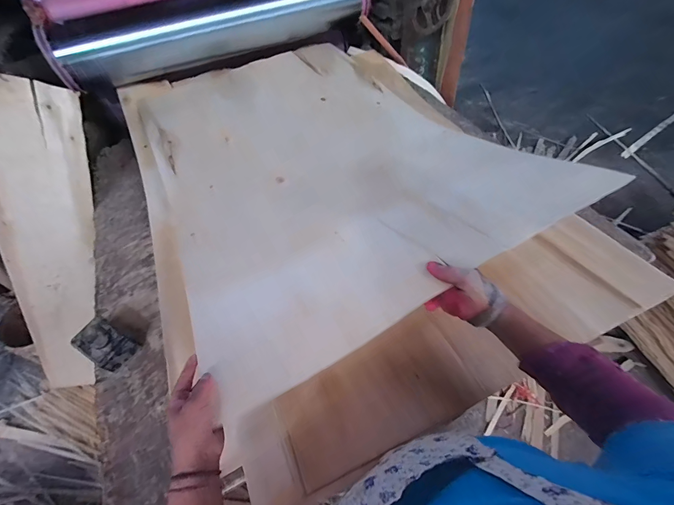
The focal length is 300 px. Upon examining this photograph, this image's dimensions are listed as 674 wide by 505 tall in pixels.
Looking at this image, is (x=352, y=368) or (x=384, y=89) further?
(x=384, y=89)

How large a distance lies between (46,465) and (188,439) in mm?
1524

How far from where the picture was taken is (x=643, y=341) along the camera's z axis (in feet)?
4.128

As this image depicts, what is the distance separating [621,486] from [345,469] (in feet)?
1.080

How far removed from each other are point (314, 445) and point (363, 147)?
76.5 centimetres

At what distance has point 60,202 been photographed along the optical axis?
941 millimetres

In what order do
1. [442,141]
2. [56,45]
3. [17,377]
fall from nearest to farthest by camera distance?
[442,141] → [56,45] → [17,377]

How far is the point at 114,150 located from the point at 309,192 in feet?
2.853

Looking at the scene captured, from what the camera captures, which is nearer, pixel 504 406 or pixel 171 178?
pixel 171 178

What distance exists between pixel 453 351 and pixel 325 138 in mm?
734

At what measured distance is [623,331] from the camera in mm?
1333

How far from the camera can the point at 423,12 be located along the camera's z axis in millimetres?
1116

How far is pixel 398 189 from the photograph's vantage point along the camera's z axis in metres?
0.695

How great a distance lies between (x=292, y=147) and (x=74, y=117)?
591 mm

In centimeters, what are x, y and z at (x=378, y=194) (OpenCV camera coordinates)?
(9.5, -13.1, 68.7)

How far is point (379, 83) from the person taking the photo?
1.144m

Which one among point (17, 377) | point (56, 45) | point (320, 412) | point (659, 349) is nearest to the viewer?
point (320, 412)

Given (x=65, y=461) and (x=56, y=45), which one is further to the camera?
(x=65, y=461)

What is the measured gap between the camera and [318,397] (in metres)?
0.510

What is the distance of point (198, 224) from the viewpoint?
75.2 cm

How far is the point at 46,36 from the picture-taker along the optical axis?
967mm

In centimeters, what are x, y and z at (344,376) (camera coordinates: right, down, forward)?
(1.3, 21.5, 52.6)

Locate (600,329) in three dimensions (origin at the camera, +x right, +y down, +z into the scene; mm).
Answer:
(478, 139, 551)
